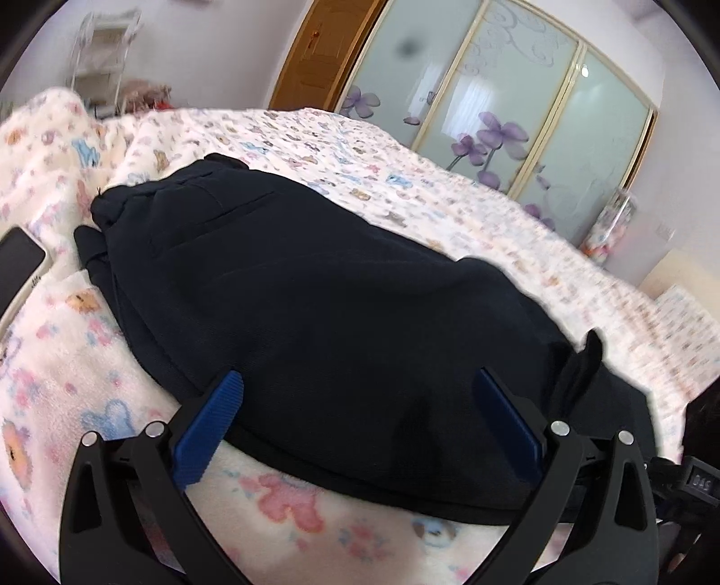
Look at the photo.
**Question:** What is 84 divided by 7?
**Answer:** 84 divided by 7 is 12.

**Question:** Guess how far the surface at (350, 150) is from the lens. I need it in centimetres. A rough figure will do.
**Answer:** 60 cm

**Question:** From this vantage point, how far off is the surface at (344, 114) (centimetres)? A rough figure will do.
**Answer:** 191 cm

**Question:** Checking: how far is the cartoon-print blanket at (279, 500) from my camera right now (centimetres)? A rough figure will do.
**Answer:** 8 cm

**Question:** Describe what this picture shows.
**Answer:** A gripper with blue pads is positioned over a black piece of clothing lying on a bed with a colourful printed cover, with a flower-decorated sliding-door cabinet in the background.

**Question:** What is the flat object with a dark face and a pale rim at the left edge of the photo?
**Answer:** It looks like a smartphone.

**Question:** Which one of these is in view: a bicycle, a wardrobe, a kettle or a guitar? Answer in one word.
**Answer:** Wardrobe

